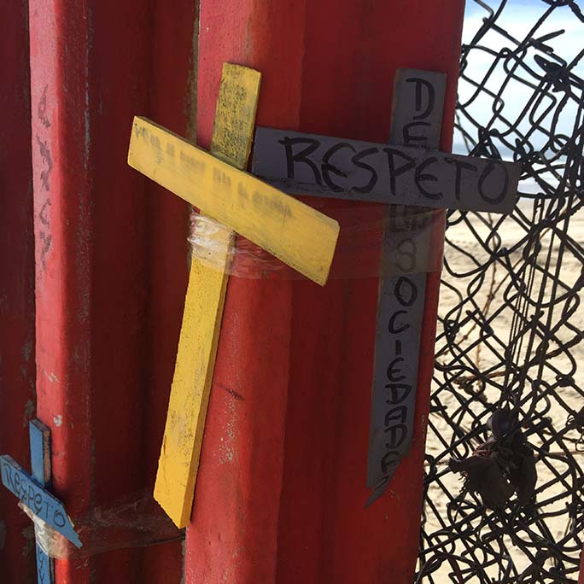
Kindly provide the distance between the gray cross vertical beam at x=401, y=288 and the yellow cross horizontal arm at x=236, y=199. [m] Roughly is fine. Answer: 0.2
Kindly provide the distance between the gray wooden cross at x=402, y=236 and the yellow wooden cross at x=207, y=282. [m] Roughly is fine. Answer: 0.2
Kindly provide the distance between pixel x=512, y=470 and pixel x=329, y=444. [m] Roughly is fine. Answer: 0.2
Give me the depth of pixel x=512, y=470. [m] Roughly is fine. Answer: 1.3
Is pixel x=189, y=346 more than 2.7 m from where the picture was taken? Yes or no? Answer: No.
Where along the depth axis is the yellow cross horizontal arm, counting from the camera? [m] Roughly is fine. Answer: 1.1
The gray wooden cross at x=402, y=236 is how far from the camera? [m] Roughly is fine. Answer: 1.2
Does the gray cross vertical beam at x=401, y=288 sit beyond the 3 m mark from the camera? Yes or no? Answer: No.
